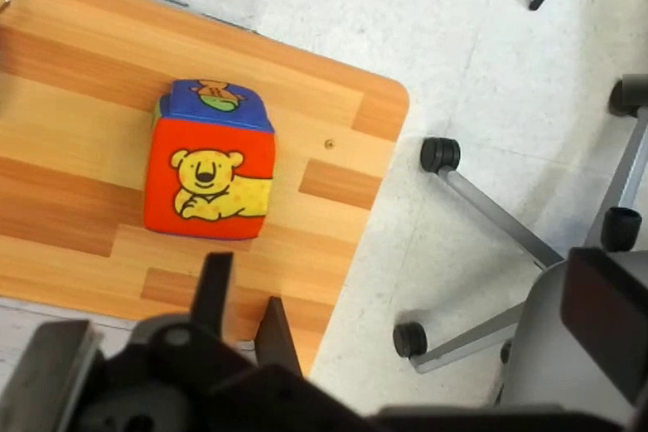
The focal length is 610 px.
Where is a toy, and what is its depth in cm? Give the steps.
Pixel: (210, 174)
Edge pixels: (202, 236), (220, 82)
Size in the image = √((220 - 202)² + (236 - 82)²) = 155 px
Physical size ≈ 11.2 cm
Distance from the camera = focal length · physical size / size in the image = 610 · 11.2 / 155 = 44.1 cm
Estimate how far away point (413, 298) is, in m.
1.17
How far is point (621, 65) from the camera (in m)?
1.09
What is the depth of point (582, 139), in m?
1.12
